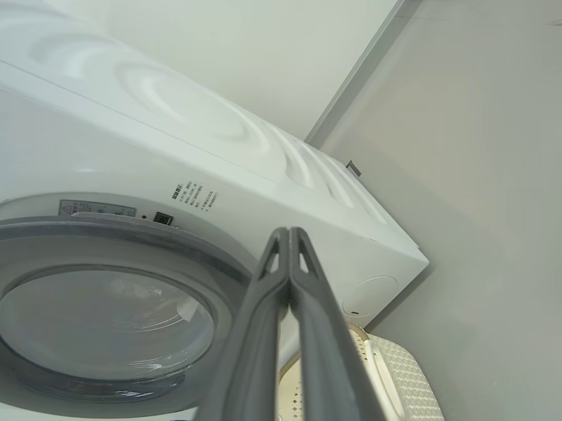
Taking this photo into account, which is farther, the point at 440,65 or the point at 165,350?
the point at 440,65

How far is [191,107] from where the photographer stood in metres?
0.42

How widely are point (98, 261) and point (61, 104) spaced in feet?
0.49

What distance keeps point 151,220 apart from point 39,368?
0.33 metres

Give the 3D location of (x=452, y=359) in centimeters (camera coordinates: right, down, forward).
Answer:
(25.3, 22.0, 42.1)

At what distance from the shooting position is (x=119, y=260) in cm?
29.2

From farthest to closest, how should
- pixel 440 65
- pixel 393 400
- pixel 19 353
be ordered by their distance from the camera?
pixel 440 65
pixel 19 353
pixel 393 400

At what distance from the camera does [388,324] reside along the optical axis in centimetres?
52.8

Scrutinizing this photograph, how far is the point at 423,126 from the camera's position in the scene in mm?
637

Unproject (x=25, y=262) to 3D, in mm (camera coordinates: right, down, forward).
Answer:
(-250, 51, 272)

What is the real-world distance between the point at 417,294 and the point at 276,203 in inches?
13.22

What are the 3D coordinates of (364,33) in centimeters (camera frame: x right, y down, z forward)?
(23.3, -49.8, 80.0)

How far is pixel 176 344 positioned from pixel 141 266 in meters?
0.26

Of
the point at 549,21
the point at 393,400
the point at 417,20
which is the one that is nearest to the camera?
the point at 393,400

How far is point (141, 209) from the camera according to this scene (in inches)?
11.96

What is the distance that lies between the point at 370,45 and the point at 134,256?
2.795 feet

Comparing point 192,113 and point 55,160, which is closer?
point 55,160

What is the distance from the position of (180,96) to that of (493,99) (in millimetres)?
550

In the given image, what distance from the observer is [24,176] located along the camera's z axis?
254mm

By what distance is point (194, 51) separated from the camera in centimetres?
72.4

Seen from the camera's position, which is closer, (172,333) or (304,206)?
(304,206)

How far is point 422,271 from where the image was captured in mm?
513

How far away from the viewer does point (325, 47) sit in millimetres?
796
